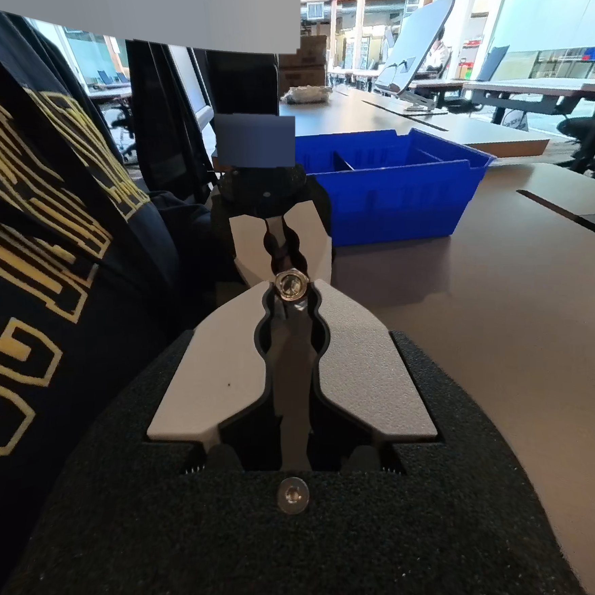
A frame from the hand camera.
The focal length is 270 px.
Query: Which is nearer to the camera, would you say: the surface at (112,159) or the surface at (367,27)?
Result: The surface at (112,159).
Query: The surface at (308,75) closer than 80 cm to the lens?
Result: No.
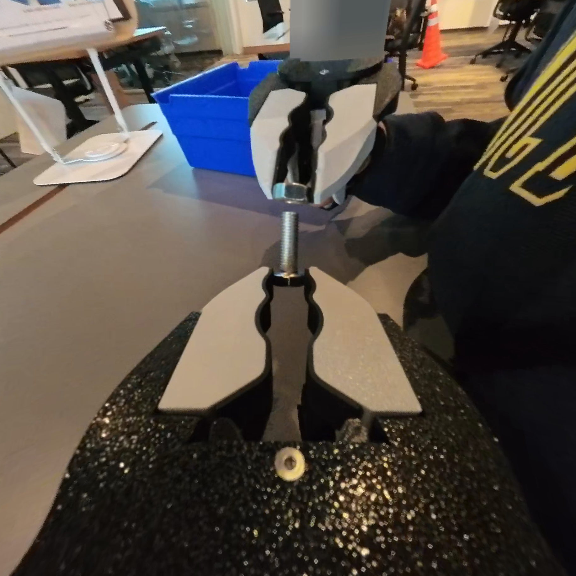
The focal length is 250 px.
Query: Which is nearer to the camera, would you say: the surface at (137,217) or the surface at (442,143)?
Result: The surface at (442,143).
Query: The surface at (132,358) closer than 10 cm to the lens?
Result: No.
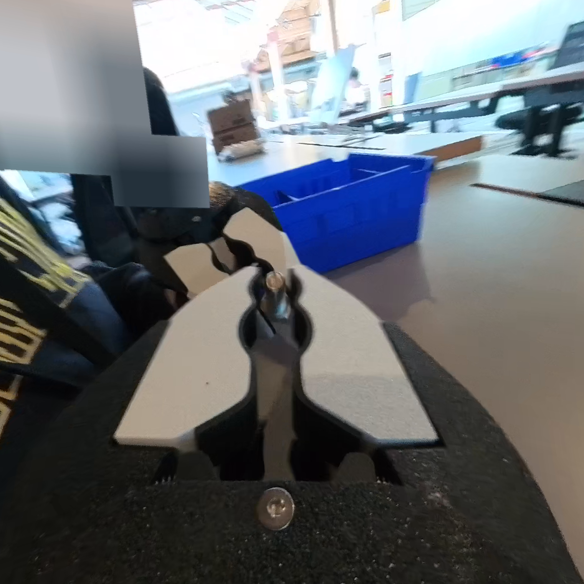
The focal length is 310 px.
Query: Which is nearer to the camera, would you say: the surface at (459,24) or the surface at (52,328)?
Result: The surface at (52,328).
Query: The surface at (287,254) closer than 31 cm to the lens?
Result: Yes.
